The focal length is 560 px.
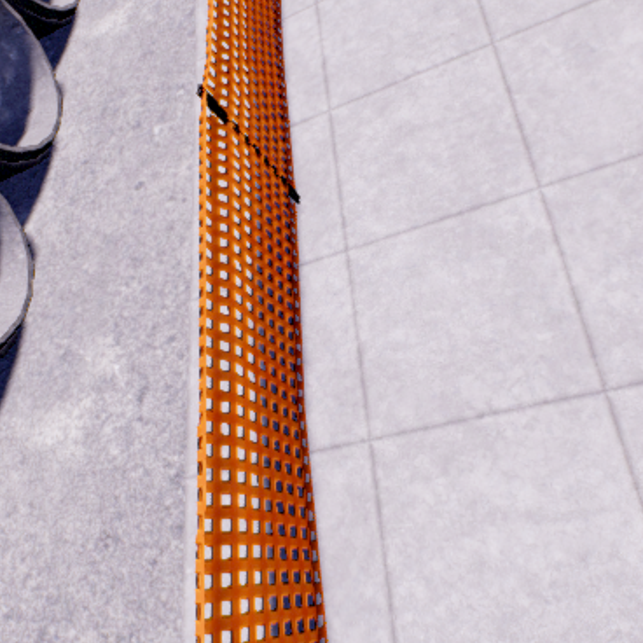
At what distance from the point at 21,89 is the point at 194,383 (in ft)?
15.1

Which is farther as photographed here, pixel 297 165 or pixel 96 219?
pixel 96 219

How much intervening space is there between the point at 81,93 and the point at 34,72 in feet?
1.93

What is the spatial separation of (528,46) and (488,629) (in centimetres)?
346

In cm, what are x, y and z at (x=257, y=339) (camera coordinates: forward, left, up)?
(294, 32, -9)

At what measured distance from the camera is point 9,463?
180 inches

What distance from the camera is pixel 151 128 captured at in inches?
211

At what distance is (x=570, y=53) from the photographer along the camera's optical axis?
3428mm

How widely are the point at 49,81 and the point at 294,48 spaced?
10.3ft

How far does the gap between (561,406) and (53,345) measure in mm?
4044

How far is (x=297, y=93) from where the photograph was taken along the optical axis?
4419 millimetres

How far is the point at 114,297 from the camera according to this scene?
186 inches

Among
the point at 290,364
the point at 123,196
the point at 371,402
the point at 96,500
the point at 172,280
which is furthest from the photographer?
the point at 123,196

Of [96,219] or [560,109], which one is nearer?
[560,109]

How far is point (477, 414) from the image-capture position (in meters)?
2.92

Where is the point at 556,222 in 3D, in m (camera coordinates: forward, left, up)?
(3.08, -1.34, 0.56)

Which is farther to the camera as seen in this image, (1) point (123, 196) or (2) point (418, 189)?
(1) point (123, 196)

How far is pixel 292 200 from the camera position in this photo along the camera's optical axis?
4.04 metres

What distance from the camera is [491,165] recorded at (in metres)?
3.40

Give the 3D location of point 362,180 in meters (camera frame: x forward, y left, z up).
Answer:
(3.81, -0.29, 0.97)

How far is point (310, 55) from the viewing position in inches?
178

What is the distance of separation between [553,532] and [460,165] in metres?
2.20

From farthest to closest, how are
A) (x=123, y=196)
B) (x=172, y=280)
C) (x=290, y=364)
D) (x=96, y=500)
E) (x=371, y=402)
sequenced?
(x=123, y=196)
(x=172, y=280)
(x=96, y=500)
(x=290, y=364)
(x=371, y=402)
